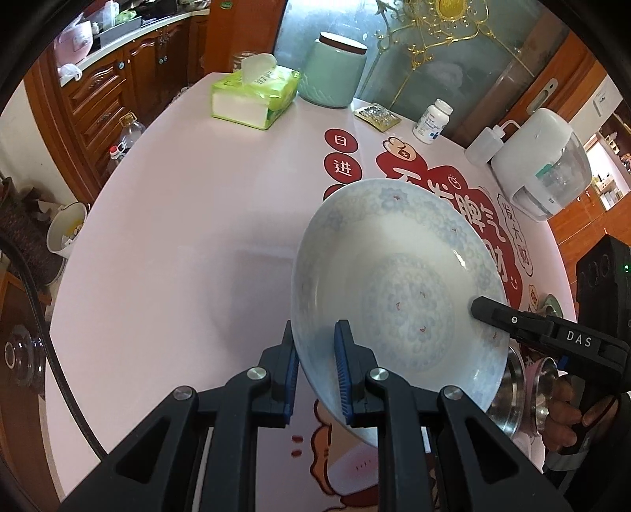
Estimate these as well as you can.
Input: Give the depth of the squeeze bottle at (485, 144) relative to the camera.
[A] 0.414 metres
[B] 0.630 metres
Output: A
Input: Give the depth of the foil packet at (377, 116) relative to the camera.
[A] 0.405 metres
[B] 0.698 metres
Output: A
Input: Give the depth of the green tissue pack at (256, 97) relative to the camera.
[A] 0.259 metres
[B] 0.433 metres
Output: A
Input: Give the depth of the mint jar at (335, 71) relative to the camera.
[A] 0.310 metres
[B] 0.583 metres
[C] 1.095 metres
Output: A
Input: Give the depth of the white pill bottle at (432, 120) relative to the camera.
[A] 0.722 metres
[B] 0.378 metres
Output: B
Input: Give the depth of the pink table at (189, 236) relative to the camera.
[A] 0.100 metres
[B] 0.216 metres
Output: B
